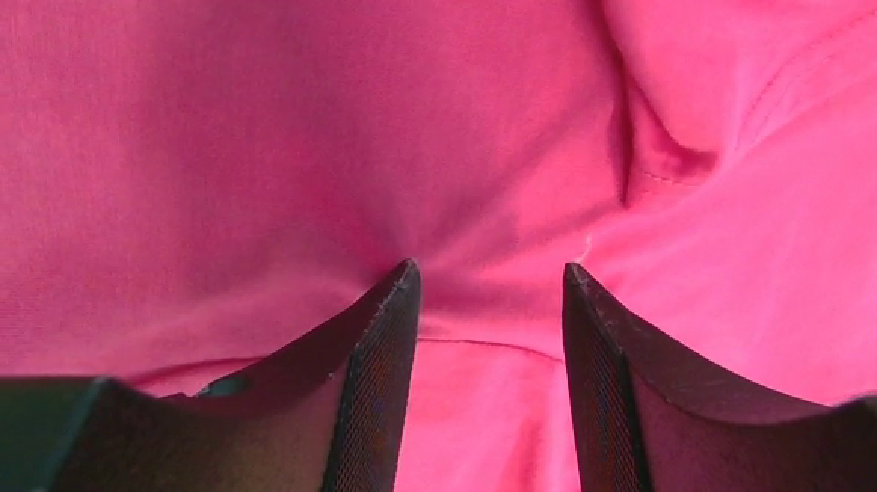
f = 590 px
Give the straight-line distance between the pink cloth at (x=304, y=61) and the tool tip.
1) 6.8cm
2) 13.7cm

1

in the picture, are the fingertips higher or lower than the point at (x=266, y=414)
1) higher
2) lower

1

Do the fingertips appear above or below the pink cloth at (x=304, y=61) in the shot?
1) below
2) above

1

